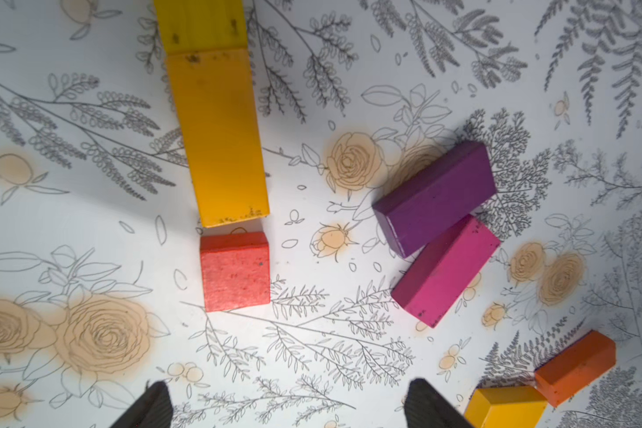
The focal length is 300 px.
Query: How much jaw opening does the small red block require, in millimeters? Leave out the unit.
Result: 30
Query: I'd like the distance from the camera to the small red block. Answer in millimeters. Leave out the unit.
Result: 131
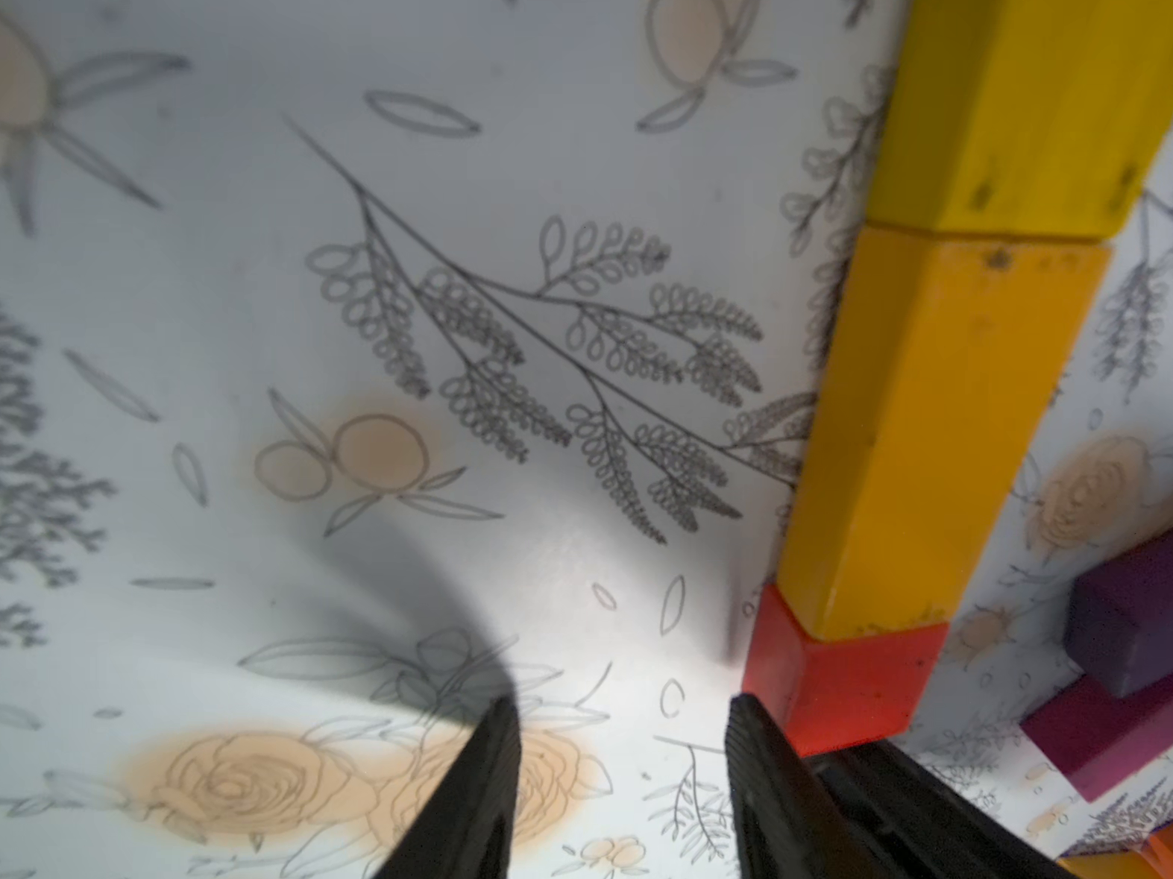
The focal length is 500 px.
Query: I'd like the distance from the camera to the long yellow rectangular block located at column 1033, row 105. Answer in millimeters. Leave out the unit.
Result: 53
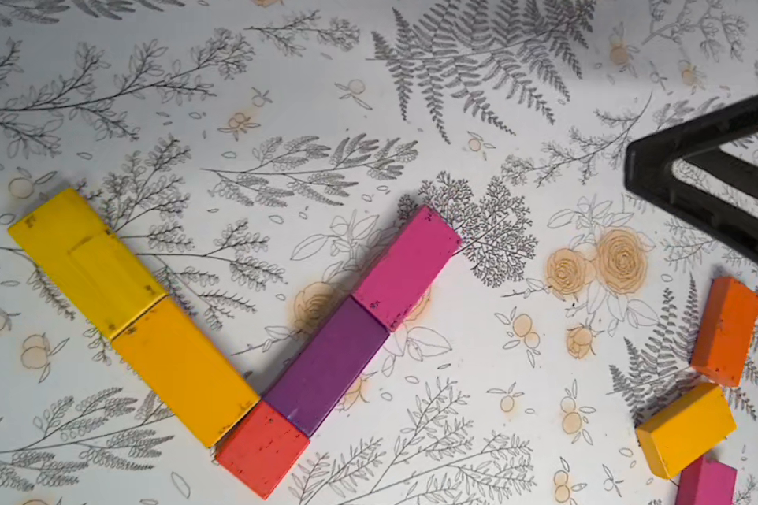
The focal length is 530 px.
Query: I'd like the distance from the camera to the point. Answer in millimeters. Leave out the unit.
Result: 240
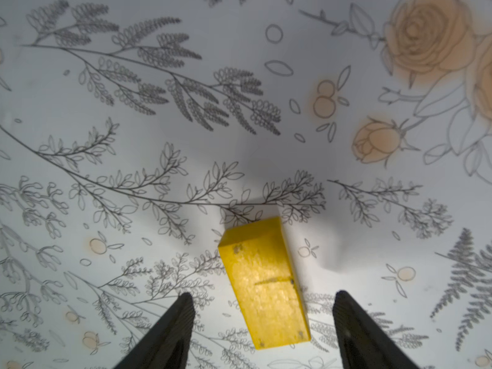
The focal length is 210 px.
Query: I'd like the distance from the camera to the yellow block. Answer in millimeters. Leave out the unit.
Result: 92
